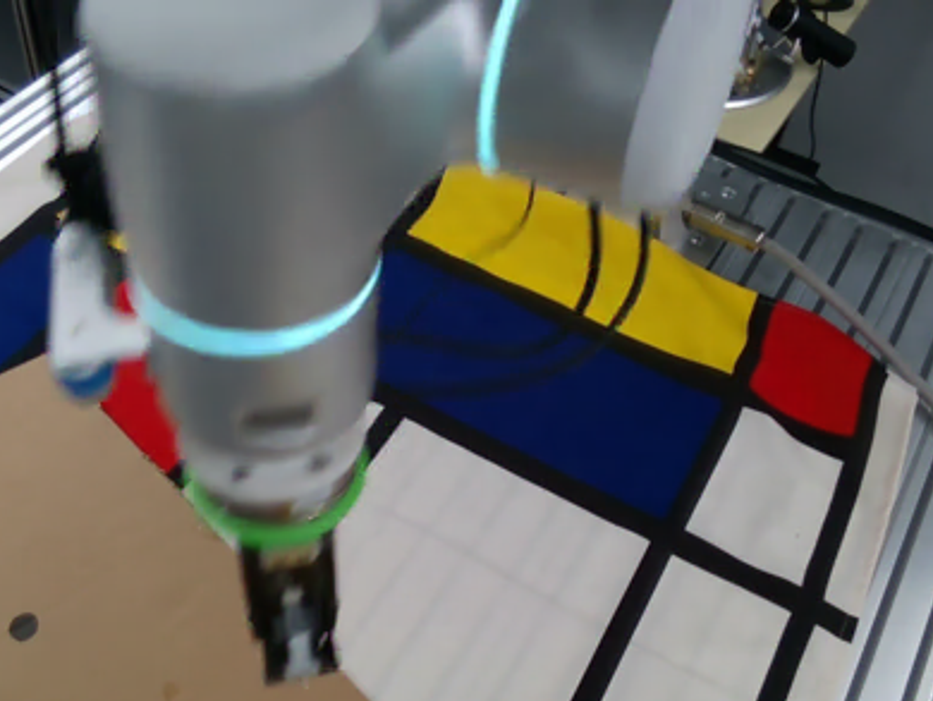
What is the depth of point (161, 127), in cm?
34.1
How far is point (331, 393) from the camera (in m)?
0.453
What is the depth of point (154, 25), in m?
0.314
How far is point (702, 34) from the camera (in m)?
0.399
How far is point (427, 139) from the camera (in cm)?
41.9
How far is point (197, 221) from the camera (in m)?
0.367
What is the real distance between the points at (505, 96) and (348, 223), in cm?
8.2
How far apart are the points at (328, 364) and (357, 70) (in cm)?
12.6
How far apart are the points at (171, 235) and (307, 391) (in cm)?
9.2
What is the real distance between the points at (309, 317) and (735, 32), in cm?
19.5
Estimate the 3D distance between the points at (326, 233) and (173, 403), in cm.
11.8
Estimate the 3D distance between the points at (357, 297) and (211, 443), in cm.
9.0
